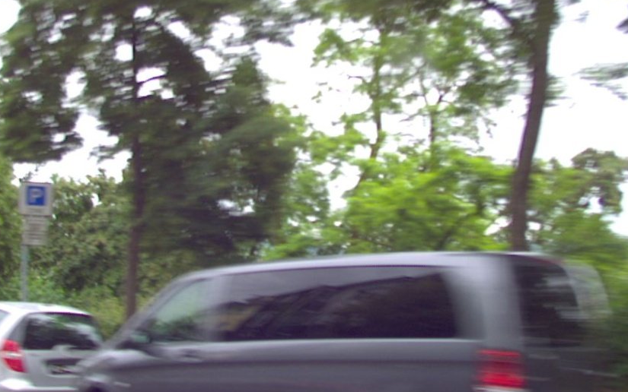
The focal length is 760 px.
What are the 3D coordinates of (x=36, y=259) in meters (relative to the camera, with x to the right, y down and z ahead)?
(-9.73, 2.12, 25.79)

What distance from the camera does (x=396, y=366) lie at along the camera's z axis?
4965mm

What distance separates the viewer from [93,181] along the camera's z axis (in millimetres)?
26513

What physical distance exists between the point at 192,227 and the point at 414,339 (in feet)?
21.2

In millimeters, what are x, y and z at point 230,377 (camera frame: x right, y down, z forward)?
(-653, 1383, 5808)

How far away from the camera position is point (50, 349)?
29.1 ft

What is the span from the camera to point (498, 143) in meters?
28.3

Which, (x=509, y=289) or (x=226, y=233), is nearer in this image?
(x=509, y=289)

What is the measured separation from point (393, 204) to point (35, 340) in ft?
31.8

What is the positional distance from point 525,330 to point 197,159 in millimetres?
7935

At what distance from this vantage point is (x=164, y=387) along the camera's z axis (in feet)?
20.6

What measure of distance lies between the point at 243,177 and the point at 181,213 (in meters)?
1.28

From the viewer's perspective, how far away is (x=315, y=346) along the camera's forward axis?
5396 millimetres

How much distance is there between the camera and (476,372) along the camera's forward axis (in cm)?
465

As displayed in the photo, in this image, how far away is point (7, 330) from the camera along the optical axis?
887 cm

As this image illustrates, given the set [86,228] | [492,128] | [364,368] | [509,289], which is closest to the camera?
[509,289]

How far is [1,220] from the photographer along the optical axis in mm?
21661

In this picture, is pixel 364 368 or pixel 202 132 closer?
pixel 364 368

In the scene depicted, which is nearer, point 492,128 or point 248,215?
point 248,215

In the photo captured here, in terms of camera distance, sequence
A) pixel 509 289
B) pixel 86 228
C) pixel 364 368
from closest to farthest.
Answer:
pixel 509 289, pixel 364 368, pixel 86 228

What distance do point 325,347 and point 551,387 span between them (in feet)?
4.98

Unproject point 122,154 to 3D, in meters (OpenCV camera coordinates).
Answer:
(-3.13, -0.67, 12.34)

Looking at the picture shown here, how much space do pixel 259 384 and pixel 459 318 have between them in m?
1.66
